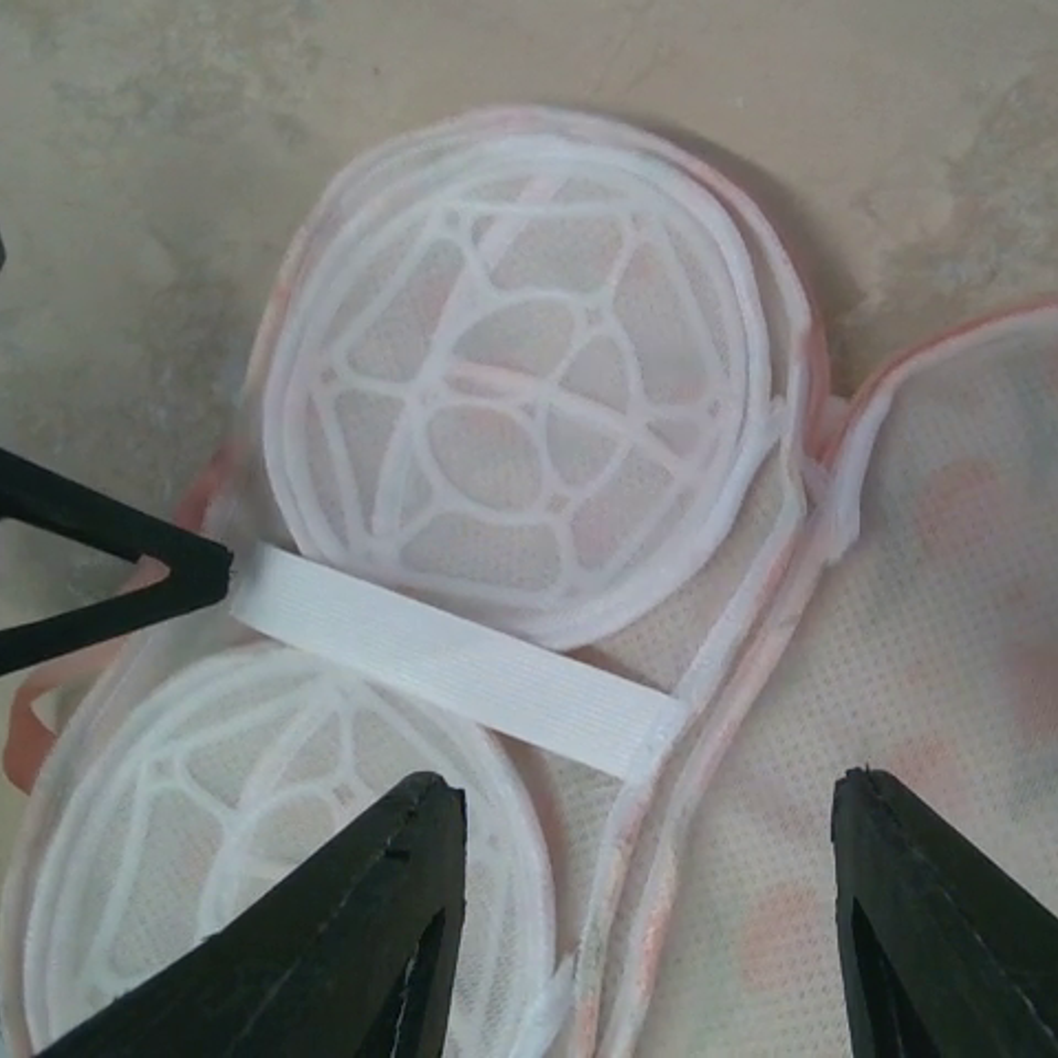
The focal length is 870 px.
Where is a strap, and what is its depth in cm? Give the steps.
Pixel: (446, 655)
Edge pixels: (435, 705), (467, 620)
Size in the image = √((467 - 435)² + (705 - 620)²) = 91 px
True size ≈ 2.3 cm
Distance = focal length × true size / size in the image = 870 × 2.3 / 91 = 22.0 cm
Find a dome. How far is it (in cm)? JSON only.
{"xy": [523, 397], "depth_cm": 25.6}
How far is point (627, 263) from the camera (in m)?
0.243
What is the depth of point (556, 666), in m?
0.218
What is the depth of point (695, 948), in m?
0.217
